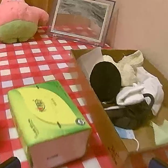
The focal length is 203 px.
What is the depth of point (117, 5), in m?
0.649
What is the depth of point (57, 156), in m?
0.302
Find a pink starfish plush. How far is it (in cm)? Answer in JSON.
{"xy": [14, 17], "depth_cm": 57.5}
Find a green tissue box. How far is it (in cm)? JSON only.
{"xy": [46, 117], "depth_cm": 29.1}
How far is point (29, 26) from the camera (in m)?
0.621
